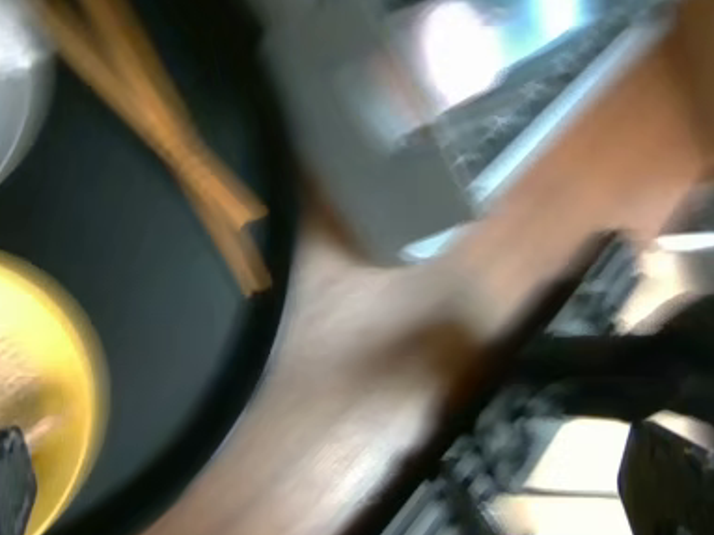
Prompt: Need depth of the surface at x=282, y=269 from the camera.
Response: About 35.4 cm

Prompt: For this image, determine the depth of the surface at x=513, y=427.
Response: About 43.7 cm

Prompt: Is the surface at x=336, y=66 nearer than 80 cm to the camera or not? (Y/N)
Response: Y

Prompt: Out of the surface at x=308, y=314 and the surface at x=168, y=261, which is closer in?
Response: The surface at x=168, y=261

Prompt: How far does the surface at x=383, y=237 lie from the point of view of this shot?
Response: About 40.0 cm

